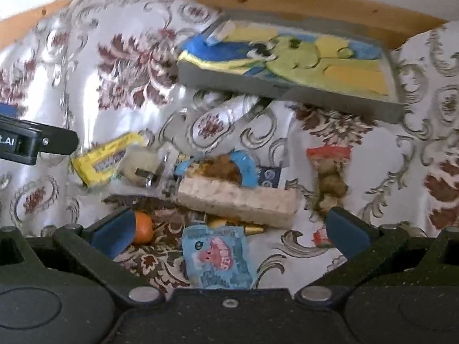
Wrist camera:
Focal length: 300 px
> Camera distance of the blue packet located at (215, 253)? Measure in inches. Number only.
10.4
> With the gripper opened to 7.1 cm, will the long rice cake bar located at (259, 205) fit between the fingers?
yes
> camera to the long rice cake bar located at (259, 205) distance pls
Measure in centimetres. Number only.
30.0
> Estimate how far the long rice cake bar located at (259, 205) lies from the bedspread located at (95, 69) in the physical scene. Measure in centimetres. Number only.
34.1
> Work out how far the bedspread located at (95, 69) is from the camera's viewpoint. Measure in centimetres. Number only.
43.9
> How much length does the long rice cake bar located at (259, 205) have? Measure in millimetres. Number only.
130
